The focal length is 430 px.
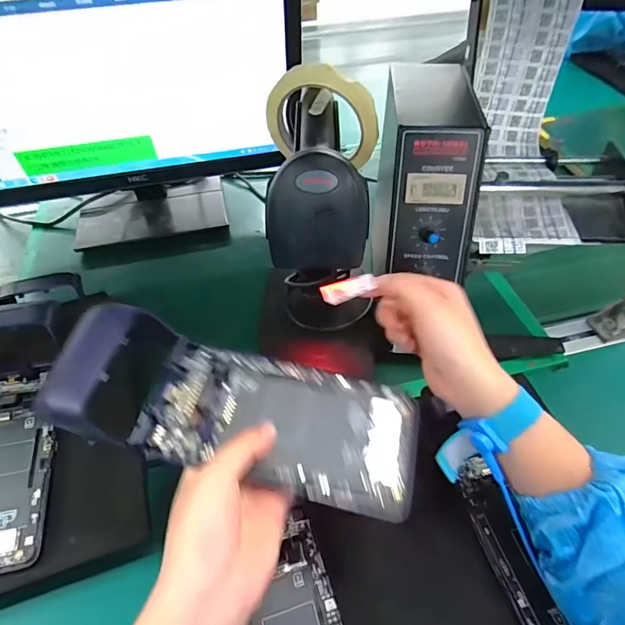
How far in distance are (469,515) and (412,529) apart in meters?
0.05

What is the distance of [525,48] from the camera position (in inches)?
15.44

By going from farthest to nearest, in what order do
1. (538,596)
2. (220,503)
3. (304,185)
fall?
(538,596) → (304,185) → (220,503)

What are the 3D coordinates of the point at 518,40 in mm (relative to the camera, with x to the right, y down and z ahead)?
(185, -244, 389)

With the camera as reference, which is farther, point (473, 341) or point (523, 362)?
point (523, 362)

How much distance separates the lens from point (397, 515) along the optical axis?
9.76 inches

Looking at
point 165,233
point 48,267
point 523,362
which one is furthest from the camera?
point 165,233

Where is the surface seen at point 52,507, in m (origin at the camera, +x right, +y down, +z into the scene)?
(-0.207, 0.155, 0.342)

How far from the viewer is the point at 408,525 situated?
354 millimetres

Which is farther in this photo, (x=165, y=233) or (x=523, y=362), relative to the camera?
(x=165, y=233)

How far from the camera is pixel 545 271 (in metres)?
0.61

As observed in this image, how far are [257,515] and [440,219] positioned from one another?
27.3cm

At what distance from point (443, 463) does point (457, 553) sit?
9.8 cm

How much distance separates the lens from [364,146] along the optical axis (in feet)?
1.22

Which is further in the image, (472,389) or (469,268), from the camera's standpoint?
(469,268)

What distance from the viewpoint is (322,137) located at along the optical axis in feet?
1.04

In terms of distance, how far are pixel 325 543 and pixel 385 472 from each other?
4.96 inches

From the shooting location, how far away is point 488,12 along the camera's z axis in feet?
1.26

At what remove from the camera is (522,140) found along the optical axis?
43.4cm

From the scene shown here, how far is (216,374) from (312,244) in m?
0.11

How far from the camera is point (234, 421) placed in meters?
0.27

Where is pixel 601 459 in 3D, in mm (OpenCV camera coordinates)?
(191, 97, 285)

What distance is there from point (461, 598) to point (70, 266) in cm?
58.6
